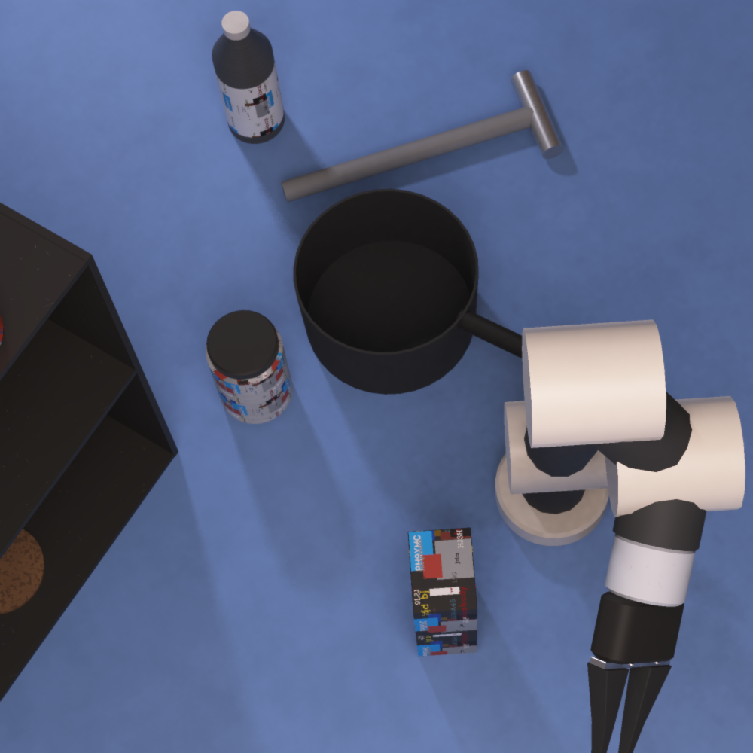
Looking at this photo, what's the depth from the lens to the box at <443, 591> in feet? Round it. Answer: 5
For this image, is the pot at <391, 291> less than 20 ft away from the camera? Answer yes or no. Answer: Yes.
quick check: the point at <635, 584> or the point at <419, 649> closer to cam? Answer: point at <635, 584>
